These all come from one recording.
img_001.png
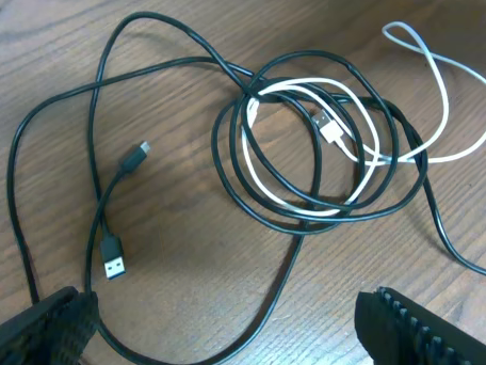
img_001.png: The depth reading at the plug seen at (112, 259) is 23.6 cm.
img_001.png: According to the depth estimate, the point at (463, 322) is 25.1 cm from the camera.
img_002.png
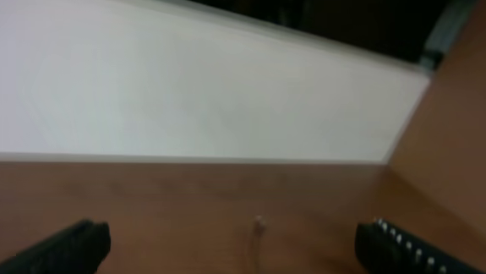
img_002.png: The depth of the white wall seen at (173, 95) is 63.8 cm.
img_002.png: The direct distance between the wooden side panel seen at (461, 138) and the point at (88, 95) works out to 107.2 cm.
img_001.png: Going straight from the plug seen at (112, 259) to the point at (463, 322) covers 25.3 cm.
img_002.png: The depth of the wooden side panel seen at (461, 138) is 88.7 cm.
